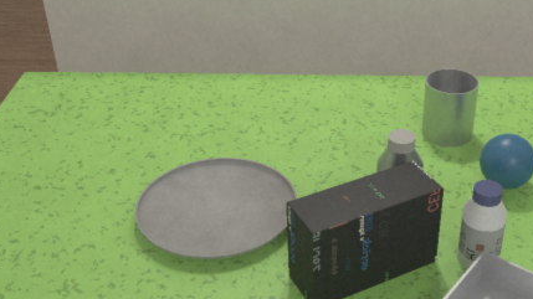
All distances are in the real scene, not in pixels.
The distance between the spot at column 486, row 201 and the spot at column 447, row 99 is 237 millimeters.
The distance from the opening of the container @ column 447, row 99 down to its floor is 74 millimeters.
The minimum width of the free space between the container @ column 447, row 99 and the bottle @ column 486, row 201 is 198 millimeters.
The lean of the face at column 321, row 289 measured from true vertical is 0 degrees.
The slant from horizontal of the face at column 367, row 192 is 0 degrees.
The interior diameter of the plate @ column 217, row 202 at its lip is 183 millimeters.
